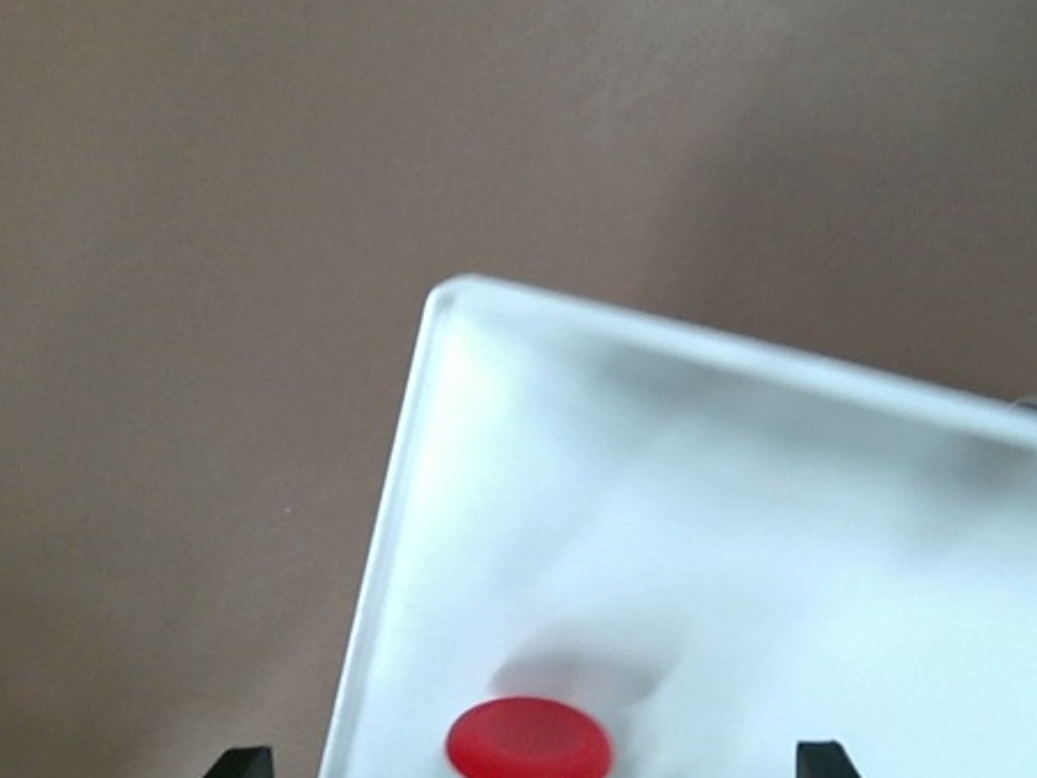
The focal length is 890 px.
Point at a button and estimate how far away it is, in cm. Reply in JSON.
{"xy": [529, 751], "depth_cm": 20.2}
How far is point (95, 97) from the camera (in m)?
0.35
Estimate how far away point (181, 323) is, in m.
0.36
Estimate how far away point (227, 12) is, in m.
0.34
